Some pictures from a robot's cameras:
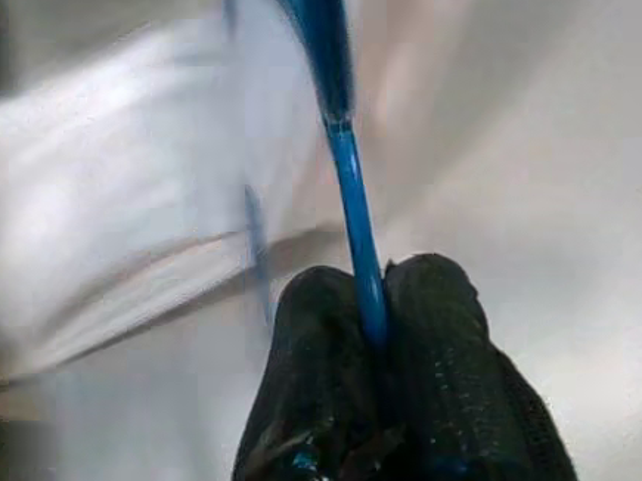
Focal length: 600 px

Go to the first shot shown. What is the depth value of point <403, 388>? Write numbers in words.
sixty-seven millimetres

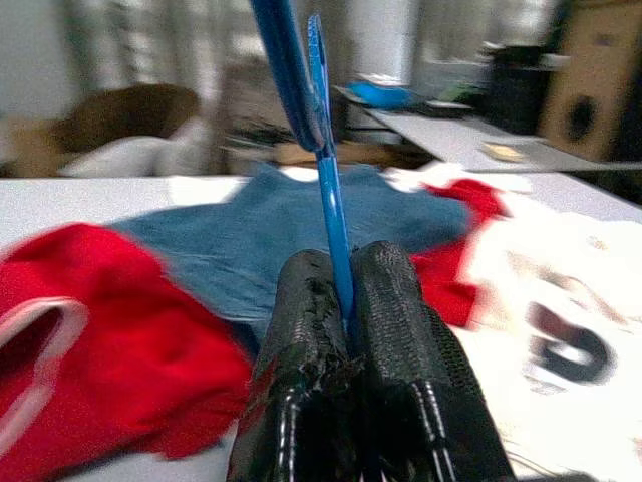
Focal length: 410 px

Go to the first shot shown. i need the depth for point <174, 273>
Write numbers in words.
two hundred eighteen millimetres

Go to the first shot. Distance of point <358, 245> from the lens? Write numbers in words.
eighty-six millimetres

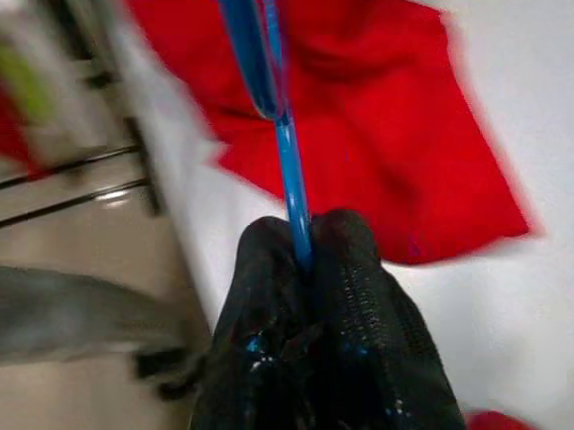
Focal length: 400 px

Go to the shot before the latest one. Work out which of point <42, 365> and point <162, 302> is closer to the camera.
point <42, 365>

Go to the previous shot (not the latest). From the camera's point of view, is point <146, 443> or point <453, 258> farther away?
point <453, 258>

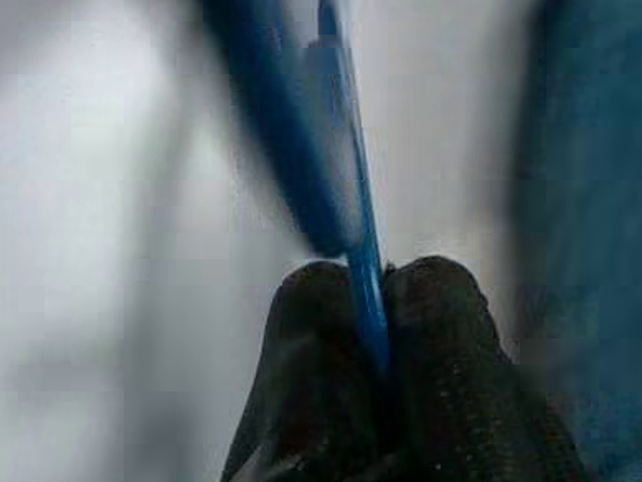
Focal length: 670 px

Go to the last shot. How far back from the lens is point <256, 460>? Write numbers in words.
sixty-one millimetres

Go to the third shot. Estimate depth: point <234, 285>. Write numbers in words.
seventy-four millimetres

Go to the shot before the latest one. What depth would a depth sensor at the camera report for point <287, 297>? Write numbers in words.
sixty-seven millimetres

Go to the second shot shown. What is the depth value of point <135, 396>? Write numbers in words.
two hundred twenty-three millimetres

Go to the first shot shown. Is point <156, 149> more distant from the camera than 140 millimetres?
yes

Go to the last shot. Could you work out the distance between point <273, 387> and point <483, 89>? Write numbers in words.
one hundred seventy-seven millimetres

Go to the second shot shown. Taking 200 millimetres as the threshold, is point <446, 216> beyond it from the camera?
yes

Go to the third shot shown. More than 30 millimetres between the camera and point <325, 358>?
yes

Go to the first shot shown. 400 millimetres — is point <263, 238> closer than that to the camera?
yes

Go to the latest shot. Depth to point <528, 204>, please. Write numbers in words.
two hundred three millimetres

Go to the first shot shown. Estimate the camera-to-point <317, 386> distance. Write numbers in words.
sixty-four millimetres

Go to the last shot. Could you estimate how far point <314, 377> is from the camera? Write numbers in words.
sixty-seven millimetres

